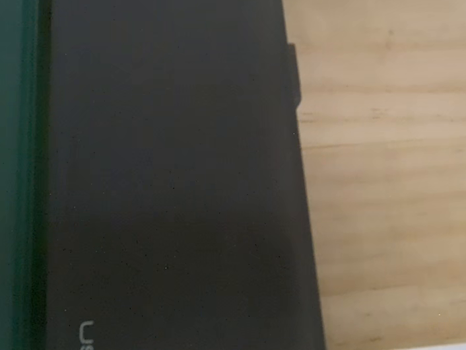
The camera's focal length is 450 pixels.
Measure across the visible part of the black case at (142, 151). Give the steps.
True size ≈ 6.6 cm
Edge pixels: (49, 151), (299, 151)
Size in the image = 299 - 49 = 250 px
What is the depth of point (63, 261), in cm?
11.0
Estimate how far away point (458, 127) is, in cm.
15.1
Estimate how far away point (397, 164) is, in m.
0.147
